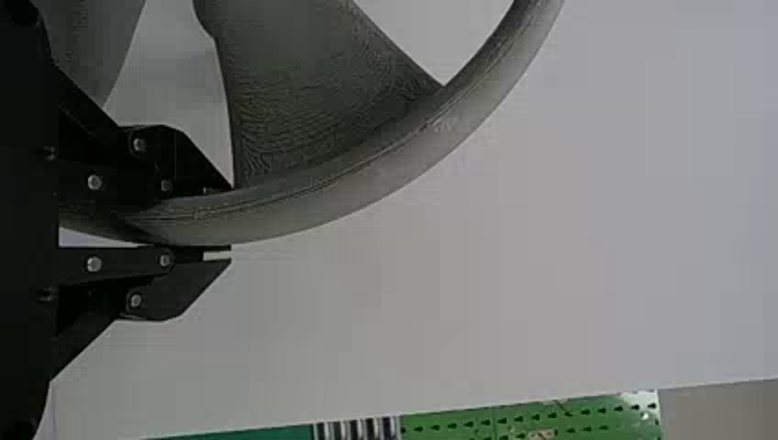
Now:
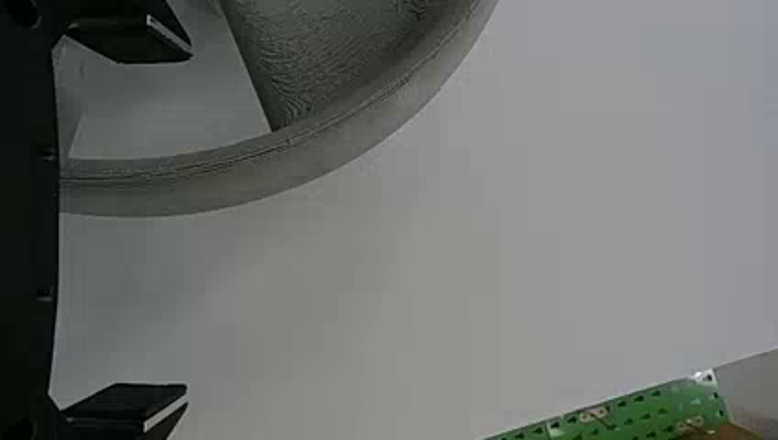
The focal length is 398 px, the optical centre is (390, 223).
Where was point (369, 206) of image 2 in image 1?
[342, 235]
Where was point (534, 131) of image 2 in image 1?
[473, 202]
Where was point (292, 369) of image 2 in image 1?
[266, 341]
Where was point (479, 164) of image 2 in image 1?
[428, 219]
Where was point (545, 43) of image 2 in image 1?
[494, 139]
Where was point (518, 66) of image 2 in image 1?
[470, 153]
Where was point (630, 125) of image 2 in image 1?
[545, 211]
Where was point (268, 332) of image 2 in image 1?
[254, 312]
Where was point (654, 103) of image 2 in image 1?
[566, 198]
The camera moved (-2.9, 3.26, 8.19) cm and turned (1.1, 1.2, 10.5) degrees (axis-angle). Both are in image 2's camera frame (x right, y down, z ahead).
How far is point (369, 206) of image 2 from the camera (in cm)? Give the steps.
In image 1: (342, 235)
Lens distortion: small
Without the rotation = (342, 235) rotated by (-1.1, -1.2, -10.5) degrees = (337, 252)
Disparity in y = 252 - 206 = 46 px
Pixels from centre = 252 - 223 = 29 px
Depth = (focal length · move down - pixels from centre · move ahead) / disparity = (398 · 3.26 - 29 · 8.19) / 46 = (1297.48 - 237.51) / 46 = 1059.97 / 46 = 23.0 cm
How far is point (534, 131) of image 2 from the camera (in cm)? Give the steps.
In image 1: (473, 202)
Lens distortion: small
Without the rotation = (473, 202) rotated by (-1.1, -1.2, -10.5) degrees = (460, 196)
Disparity in x = 460 - 534 = -74 px
Pixels from centre = 460 - 390 = 70 px
Depth = (focal length · move right - pixels from centre · move ahead) / disparity = (398 · (-2.9) - 70 · 8.19) / (-74) = (-1154.2 - 573.3) / (-74) = -1727.5 / (-74) = 23.3 cm
